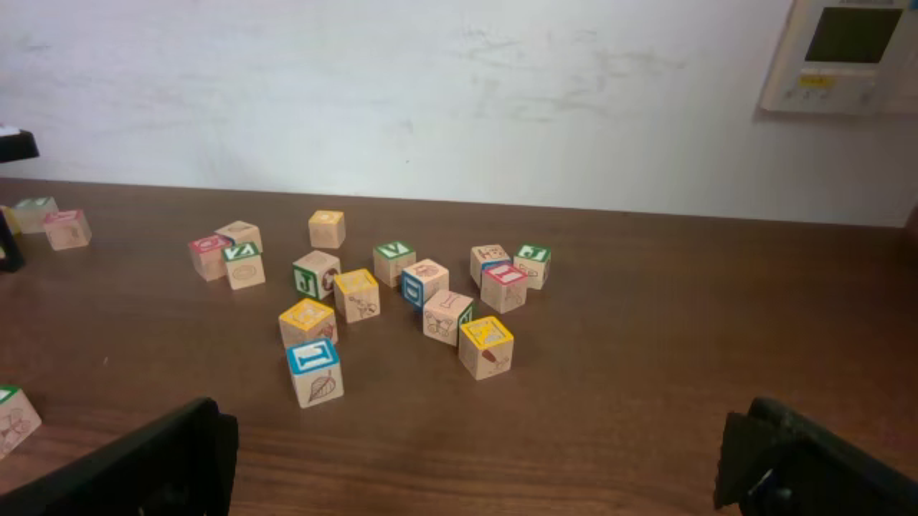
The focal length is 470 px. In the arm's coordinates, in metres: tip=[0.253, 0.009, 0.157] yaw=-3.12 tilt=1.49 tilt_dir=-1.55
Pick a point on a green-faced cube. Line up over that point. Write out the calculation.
Green-faced cube: pixel (534, 257)
Where the gripper would land: below the picture
Gap right in the picture ≈ 0.076 m
Gap up in the picture ≈ 0.317 m
Picture right, in the arm's axes = (cos(yaw), sin(yaw)) = (cos(-3.12), sin(-3.12)) = (-1.000, -0.022)
Picture up, in the arm's axes = (-sin(yaw), cos(yaw)) = (0.022, -1.000)
Move = gap right * picture right + gap up * picture up = 0.076 * (-1.000, -0.022) + 0.317 * (0.022, -1.000) = (-0.069, -0.319) m
Goal = tip + move = (0.253, 0.009) + (-0.069, -0.319) = (0.184, -0.310) m
Length of the move = sqrt((-0.069)^2 + (-0.319)^2) = 0.326 m
Lined up already (within 0.02 m)? 0.326 >= 0.02, so no
